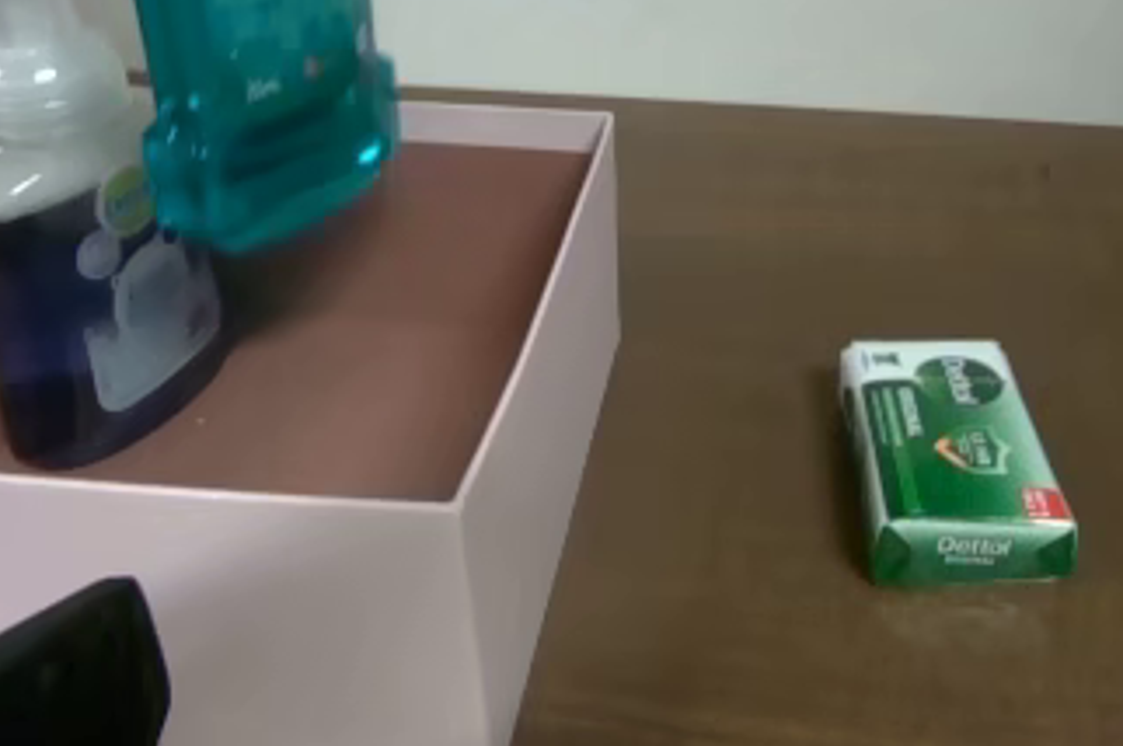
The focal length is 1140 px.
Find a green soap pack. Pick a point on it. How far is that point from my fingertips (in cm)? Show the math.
Where the fingertips would meet: at (702, 641), depth ~ 9.5 cm
Green soap pack: at (967, 510), depth ~ 31.3 cm
Forward = object depth - fingertip depth = 31.3 - 9.5 = 21.8 cm
Right of the fingertips ~ 7.3 cm
Down from the fingertips ~ 4.4 cm
Straight-line distance = sqrt(forward**2 + right**2 + down**2) = sqrt(21.8**2 + 7.3**2 + 4.4**2) = 23.4 cm
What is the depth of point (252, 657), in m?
0.241
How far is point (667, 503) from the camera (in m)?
0.352
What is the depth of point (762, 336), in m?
0.433
